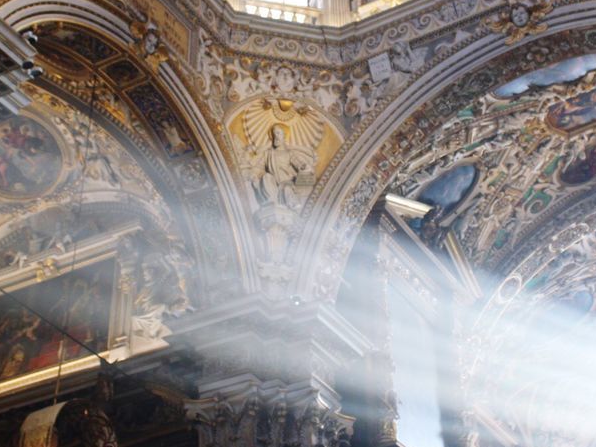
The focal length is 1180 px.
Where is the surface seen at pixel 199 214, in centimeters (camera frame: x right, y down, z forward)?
(-113, -11, 1356)

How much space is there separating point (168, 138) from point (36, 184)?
3.07 metres

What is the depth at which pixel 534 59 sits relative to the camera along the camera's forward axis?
13731mm

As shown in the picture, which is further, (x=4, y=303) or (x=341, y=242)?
(x=4, y=303)

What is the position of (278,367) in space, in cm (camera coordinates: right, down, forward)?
(-21, 156, 1294)

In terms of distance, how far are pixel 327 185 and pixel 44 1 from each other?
4.25 m

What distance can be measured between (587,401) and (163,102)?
1205 cm

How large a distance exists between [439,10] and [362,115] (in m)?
1.59

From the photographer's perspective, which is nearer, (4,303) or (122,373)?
(122,373)

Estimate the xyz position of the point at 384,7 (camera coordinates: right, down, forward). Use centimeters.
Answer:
(110, -274, 1480)

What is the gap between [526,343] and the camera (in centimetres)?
1984

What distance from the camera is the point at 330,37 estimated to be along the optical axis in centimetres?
1454

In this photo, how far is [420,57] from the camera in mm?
14183

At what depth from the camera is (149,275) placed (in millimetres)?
15709

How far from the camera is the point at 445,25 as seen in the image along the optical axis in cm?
1403

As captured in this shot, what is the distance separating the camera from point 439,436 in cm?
1600

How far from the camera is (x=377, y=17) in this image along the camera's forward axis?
569 inches

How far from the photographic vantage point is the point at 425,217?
53.3ft

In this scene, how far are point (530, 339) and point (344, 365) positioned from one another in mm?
6996

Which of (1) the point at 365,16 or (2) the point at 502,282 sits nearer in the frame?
(1) the point at 365,16

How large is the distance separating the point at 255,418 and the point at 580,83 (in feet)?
19.2
